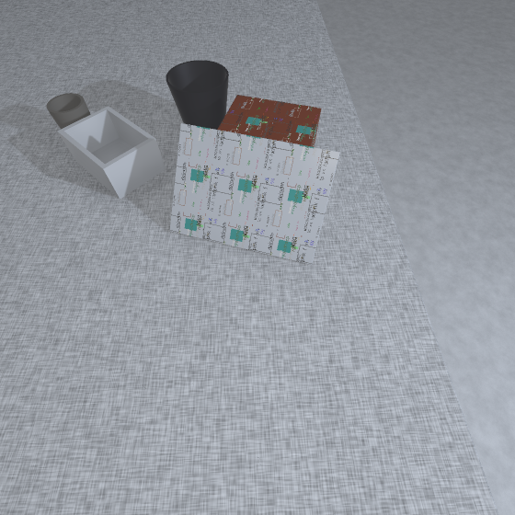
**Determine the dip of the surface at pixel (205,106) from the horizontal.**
81 degrees

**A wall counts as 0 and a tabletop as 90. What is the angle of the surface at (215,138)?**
42 degrees

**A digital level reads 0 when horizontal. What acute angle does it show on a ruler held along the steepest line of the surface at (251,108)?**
0 degrees

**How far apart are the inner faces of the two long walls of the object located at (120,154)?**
2.5 in

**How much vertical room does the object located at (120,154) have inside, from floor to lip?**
1.7 in

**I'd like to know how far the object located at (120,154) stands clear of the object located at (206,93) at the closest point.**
2.4 in

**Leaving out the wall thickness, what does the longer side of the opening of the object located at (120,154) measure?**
3.7 in

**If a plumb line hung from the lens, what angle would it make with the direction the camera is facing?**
32 degrees

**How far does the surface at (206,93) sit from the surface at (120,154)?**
5.2 in

